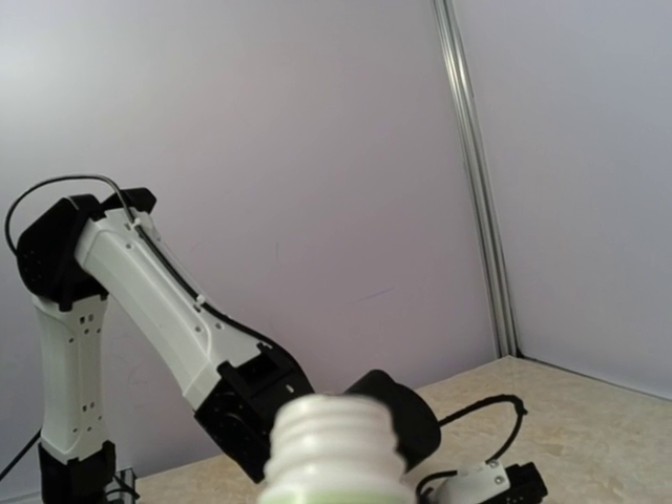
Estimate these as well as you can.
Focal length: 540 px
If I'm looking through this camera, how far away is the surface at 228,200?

86.0 cm

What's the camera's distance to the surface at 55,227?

43.0 cm

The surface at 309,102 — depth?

90.3 cm

